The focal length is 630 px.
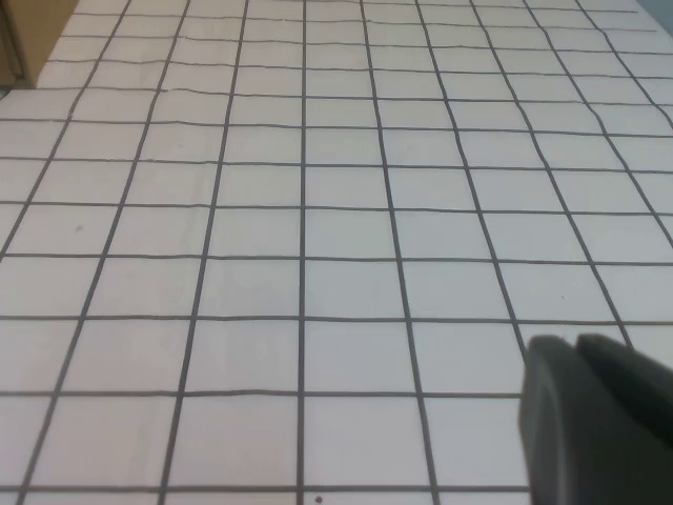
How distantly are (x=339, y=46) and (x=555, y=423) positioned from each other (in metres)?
0.418

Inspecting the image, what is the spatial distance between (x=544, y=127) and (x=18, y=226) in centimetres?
30.8

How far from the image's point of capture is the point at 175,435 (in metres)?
0.238

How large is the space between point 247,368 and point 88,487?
2.82 inches

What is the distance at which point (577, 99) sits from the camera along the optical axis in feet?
1.409

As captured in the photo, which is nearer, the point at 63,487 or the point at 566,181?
the point at 63,487

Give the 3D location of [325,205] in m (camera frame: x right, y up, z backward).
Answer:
(-0.001, 0.029, -0.338)

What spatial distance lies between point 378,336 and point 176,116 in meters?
0.205

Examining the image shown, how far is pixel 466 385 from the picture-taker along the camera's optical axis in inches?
10.21

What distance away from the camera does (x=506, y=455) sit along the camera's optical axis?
0.781ft

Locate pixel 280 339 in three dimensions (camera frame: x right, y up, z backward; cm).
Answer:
(-2.0, -3.4, -27.2)

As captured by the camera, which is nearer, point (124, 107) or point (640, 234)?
point (640, 234)

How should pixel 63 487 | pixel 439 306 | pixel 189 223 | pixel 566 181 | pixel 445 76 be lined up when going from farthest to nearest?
pixel 445 76, pixel 566 181, pixel 189 223, pixel 439 306, pixel 63 487

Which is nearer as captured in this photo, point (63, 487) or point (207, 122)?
point (63, 487)

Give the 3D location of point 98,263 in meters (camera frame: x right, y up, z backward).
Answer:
(-0.108, -0.002, -0.300)

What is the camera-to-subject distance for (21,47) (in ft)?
1.264

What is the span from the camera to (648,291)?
30.2 centimetres

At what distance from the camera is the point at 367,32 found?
1.612ft

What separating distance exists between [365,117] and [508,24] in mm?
188

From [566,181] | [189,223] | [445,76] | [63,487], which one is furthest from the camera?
[445,76]

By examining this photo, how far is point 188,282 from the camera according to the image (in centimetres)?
29.4

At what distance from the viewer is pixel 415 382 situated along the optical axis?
25.9cm

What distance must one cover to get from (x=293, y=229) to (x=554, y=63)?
0.263m
